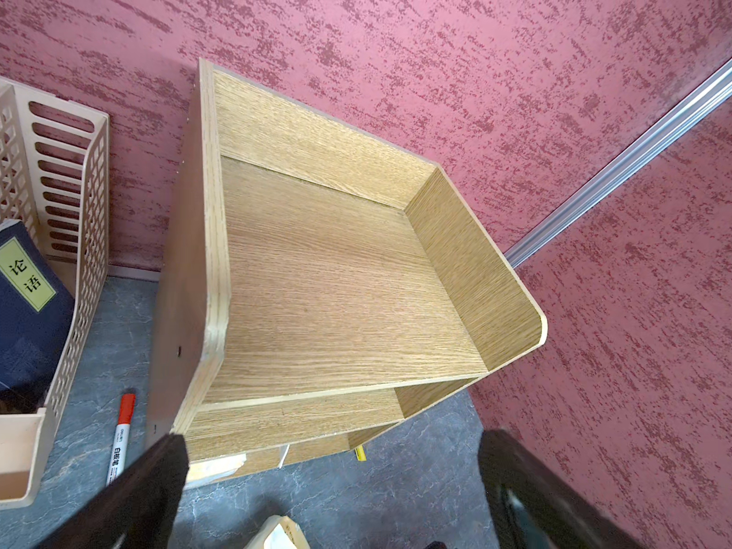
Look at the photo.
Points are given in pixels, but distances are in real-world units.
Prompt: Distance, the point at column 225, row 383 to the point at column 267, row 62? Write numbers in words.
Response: three hundred fifty-four millimetres

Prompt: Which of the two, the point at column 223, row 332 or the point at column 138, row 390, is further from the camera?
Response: the point at column 138, row 390

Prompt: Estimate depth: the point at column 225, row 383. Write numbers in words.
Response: one hundred ninety millimetres

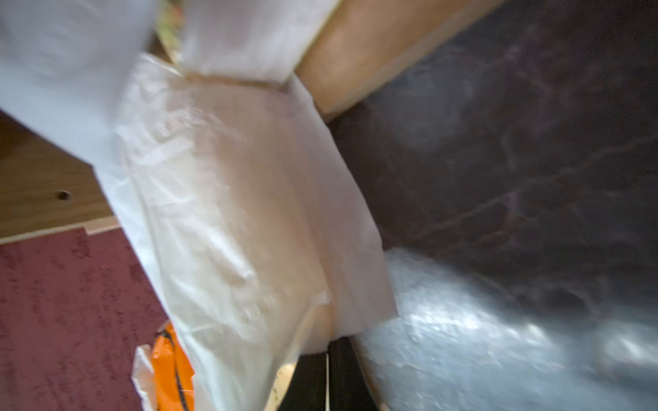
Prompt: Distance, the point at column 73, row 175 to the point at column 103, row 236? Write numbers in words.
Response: four hundred seventy millimetres

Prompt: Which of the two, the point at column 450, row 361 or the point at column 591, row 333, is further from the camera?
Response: the point at column 450, row 361

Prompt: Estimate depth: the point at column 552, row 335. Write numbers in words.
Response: eighty millimetres

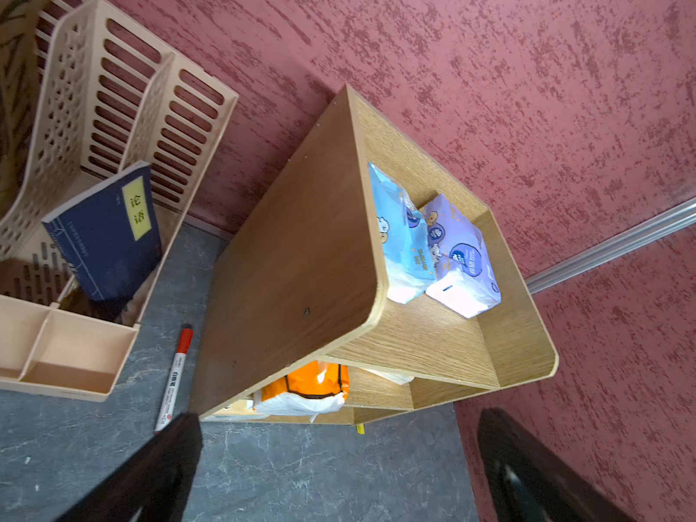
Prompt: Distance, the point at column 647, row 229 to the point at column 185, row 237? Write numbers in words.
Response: one thousand fifteen millimetres

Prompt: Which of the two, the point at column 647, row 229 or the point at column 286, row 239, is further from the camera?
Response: the point at column 647, row 229

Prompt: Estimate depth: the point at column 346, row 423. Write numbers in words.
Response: five hundred eighty-seven millimetres

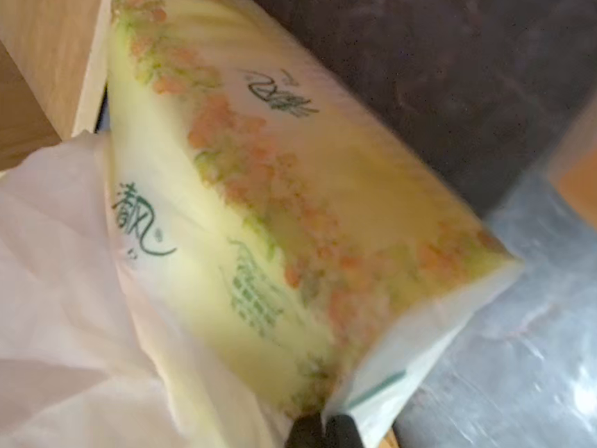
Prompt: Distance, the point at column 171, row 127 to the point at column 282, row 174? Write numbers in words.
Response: twenty-nine millimetres

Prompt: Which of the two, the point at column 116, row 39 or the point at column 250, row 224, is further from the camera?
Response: the point at column 116, row 39

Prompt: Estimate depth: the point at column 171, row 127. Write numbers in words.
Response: one hundred four millimetres

